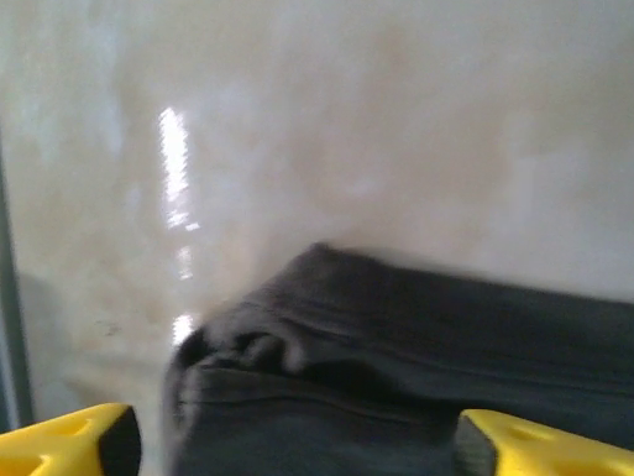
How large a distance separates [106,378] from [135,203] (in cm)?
6.0

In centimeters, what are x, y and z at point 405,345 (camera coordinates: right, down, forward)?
(2.3, 2.8, 12.8)

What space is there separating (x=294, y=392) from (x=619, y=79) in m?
0.11

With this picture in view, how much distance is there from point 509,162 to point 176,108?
9.1cm

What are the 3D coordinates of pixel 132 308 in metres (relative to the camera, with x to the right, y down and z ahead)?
(-0.057, 0.022, 0.148)

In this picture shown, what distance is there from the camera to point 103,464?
0.08 meters

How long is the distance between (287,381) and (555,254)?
79mm

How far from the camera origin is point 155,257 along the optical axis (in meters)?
0.14

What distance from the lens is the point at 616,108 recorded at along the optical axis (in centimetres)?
12.5

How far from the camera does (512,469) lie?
7.3 cm

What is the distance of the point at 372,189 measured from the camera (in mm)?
134

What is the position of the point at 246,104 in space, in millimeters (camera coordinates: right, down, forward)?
(-19, -36, 133)

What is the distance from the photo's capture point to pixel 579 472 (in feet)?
0.24

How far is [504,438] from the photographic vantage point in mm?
78

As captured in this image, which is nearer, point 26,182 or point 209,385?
point 209,385

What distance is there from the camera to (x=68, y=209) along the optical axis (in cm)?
14.3

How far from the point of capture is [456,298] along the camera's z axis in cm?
13.3

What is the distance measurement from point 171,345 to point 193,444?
1.59 inches

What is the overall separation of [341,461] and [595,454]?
2.63 inches

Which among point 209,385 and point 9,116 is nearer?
point 209,385
